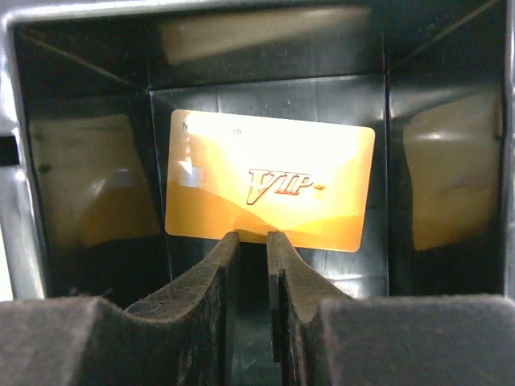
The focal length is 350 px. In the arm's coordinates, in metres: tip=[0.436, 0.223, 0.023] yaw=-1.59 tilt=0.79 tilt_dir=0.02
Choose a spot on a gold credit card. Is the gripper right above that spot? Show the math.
Gold credit card: pixel (269, 174)
Spot straight below the gripper: (254, 237)
Offset right in the picture ~ 0.006 m
Offset up in the picture ~ 0.027 m
Picture right, in the arm's axes = (cos(yaw), sin(yaw)) = (cos(-1.59), sin(-1.59)) = (-0.019, -1.000)
Picture up, in the arm's axes = (-sin(yaw), cos(yaw)) = (1.000, -0.019)
Move = offset right * picture right + offset up * picture up = 0.006 * (-0.019, -1.000) + 0.027 * (1.000, -0.019) = (0.027, -0.007) m
Target = tip + move = (0.436, 0.223) + (0.027, -0.007) = (0.463, 0.216) m
Distance to move = sqrt(0.027**2 + (-0.007)**2) = 0.028 m
Lined up (within 0.02 m)? 0.028 >= 0.02, so no
